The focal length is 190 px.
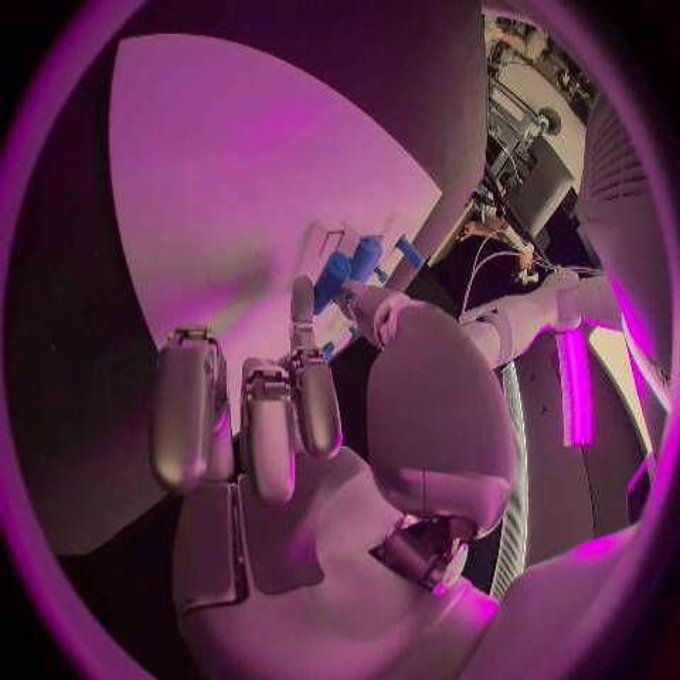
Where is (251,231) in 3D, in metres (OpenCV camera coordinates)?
(-0.046, -0.048, 0.092)

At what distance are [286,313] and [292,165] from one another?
0.112 metres

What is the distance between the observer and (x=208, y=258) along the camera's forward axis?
8.2 cm

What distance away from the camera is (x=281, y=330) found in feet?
0.626

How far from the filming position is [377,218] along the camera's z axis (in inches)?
7.02

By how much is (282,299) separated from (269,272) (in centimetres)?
3.4

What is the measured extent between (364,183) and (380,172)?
0.019 m

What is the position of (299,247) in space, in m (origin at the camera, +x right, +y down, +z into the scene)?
(-0.025, -0.054, 0.130)

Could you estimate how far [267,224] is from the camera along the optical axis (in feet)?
0.318

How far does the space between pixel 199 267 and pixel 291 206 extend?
0.058 meters

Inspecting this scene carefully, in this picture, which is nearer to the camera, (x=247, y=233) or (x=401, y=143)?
(x=247, y=233)

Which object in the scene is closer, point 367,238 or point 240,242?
point 240,242

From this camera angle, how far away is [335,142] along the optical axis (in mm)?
87

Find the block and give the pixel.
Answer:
(335, 278)

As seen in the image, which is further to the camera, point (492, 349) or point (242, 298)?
point (492, 349)

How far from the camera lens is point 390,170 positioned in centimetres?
13.7

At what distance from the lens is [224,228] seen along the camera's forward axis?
7.9 centimetres

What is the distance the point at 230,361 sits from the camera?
155 mm
